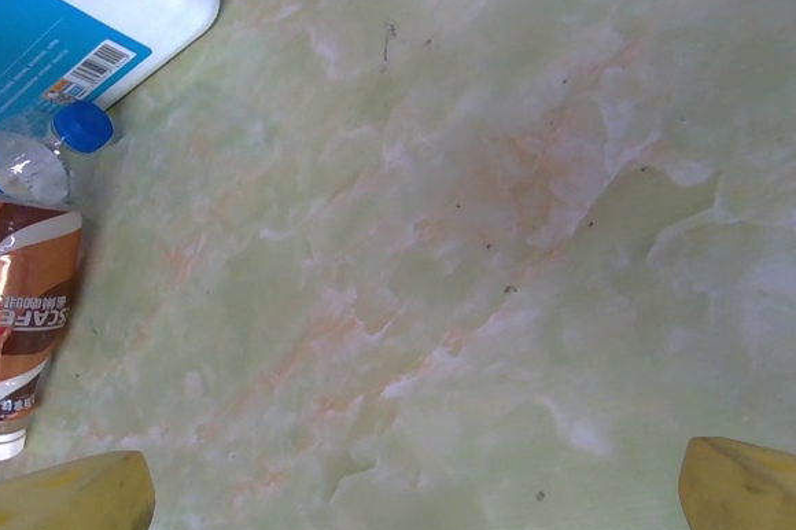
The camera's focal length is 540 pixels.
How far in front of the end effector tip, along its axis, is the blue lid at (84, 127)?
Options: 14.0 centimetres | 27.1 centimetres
27.1 centimetres
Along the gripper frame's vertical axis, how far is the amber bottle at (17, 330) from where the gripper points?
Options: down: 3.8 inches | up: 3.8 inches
down: 3.8 inches
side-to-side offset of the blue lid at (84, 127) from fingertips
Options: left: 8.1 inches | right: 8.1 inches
left: 8.1 inches
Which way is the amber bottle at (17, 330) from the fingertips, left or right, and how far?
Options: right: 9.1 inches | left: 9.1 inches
left: 9.1 inches
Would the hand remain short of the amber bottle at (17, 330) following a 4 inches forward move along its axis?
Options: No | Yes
Yes
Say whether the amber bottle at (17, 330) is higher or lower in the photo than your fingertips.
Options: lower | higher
higher
